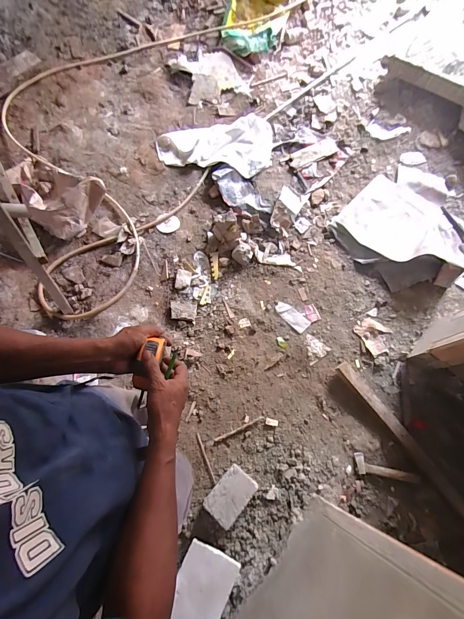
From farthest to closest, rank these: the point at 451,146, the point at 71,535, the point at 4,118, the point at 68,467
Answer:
the point at 451,146 → the point at 4,118 → the point at 68,467 → the point at 71,535

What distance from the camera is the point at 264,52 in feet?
6.97

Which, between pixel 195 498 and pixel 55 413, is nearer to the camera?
pixel 55 413

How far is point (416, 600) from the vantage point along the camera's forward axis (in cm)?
57.5

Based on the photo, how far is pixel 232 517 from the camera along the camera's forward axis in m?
1.11

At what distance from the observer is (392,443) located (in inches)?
53.11

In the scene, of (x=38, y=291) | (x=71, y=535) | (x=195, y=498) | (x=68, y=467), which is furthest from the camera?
(x=38, y=291)

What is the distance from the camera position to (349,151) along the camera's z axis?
200.5cm

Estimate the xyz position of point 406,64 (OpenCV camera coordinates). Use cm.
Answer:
(104.0, -146.3, 211.0)

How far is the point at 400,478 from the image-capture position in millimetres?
1290

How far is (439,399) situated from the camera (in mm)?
1441

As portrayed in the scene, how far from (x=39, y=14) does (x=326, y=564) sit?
256.7cm

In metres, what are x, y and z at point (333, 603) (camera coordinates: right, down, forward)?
(0.256, 0.750, 0.735)

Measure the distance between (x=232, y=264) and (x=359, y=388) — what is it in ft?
2.79

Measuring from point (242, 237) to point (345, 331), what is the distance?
0.71 m

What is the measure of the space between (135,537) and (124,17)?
8.073 ft

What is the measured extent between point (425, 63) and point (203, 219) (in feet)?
5.38

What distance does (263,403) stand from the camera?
1.37m

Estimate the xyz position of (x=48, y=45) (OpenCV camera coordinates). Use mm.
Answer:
(-937, -1313, 1619)

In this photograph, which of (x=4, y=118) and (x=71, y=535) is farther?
(x=4, y=118)

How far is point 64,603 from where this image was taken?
20.3cm

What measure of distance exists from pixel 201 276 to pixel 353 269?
811 millimetres

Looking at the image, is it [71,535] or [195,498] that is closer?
[71,535]
